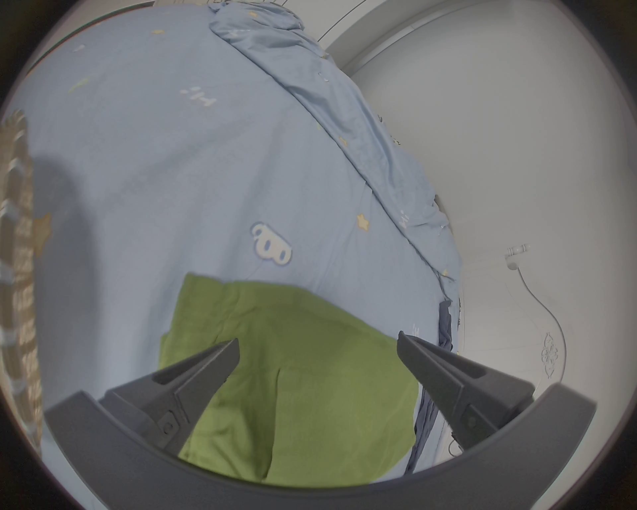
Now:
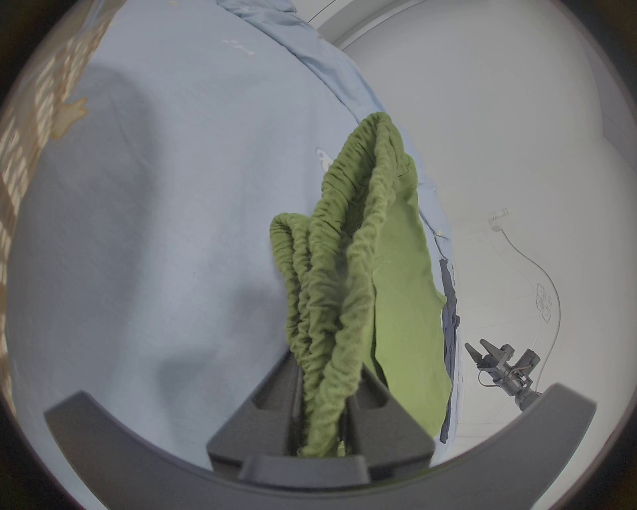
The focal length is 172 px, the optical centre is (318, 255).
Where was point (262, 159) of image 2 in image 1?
[175, 266]
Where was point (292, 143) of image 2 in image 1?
[217, 232]
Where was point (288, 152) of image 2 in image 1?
[208, 247]
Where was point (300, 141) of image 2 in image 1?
[230, 225]
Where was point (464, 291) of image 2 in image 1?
[468, 331]
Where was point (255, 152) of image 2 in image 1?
[170, 259]
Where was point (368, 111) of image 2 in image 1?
[364, 144]
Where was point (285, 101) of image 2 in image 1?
[228, 168]
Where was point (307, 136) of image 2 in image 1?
[244, 213]
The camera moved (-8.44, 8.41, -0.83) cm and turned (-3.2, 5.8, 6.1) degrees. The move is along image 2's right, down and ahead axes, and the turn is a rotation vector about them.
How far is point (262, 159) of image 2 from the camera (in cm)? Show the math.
Same point in image 1: (175, 266)
Lens distortion: too large to triangulate
Depth: about 11.0 cm
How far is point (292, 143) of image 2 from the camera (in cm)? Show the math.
Same point in image 1: (217, 232)
Lens distortion: too large to triangulate
Depth: about 14.0 cm
